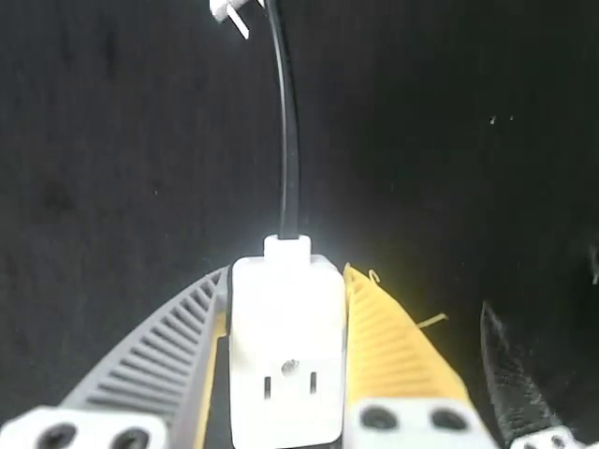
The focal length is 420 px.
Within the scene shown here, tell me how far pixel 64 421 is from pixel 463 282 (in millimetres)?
200

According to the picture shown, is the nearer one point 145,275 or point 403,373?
point 403,373

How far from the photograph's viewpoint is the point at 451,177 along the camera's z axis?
0.205 m

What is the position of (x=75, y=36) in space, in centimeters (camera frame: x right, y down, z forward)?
(-8.8, -7.5, 17.7)

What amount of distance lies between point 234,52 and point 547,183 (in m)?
0.161

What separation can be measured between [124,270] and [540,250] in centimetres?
21.1

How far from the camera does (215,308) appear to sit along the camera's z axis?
107 mm

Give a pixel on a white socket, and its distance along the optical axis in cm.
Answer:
(285, 374), 11.5 cm

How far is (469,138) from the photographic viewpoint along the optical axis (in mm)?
200

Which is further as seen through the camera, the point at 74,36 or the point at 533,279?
the point at 533,279

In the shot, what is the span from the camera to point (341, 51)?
184 mm

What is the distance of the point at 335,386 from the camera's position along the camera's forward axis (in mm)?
116

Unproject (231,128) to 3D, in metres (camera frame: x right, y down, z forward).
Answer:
(-0.026, -0.040, 0.192)

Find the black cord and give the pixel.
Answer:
[285, 140]

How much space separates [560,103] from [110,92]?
20.2 cm

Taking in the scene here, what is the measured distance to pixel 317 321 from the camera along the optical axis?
114mm

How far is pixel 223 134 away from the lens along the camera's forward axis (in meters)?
0.193

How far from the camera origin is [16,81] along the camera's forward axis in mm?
182

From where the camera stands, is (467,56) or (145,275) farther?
(145,275)
